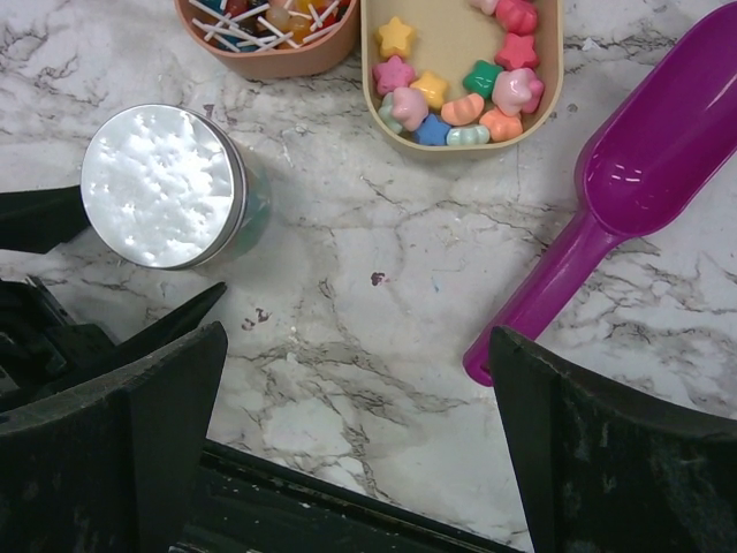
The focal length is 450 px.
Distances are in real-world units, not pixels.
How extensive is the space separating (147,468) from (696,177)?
27.1 centimetres

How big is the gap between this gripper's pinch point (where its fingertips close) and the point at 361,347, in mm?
144

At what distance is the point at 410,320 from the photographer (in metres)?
0.287

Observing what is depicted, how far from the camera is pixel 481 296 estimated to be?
28.2cm

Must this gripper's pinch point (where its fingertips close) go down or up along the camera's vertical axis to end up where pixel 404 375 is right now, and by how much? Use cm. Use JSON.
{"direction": "down", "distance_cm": 4.2}

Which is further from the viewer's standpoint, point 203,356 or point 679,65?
point 679,65

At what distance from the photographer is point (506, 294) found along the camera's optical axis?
0.280 meters

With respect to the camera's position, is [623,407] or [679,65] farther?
[679,65]

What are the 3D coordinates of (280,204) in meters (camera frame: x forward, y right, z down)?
(0.289, -0.059, -0.048)

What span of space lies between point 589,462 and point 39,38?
387mm

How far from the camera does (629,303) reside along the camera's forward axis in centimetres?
27.4

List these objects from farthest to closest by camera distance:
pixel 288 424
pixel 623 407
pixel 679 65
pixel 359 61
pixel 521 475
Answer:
pixel 288 424
pixel 359 61
pixel 679 65
pixel 521 475
pixel 623 407

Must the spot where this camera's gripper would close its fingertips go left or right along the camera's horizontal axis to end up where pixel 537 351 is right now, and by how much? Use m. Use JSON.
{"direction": "right", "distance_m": 0.048}

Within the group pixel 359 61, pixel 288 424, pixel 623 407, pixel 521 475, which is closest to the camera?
pixel 623 407

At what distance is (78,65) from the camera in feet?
0.965

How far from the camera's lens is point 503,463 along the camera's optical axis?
0.946 ft

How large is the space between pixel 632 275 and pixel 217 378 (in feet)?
0.810

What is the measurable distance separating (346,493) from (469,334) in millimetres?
135

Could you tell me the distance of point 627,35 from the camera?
0.263 m

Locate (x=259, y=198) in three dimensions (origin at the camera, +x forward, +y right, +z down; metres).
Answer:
(0.262, -0.065, -0.047)

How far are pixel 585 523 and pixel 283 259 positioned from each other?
0.237 m

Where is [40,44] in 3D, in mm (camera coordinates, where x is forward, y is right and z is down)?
(295, -219, -156)

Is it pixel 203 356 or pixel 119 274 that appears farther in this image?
pixel 119 274

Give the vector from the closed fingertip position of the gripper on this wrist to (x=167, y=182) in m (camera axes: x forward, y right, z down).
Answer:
(0.077, -0.097, -0.068)

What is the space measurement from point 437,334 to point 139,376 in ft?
0.681

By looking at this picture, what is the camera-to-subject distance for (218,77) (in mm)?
286

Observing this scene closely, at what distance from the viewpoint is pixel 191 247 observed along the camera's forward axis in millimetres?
227
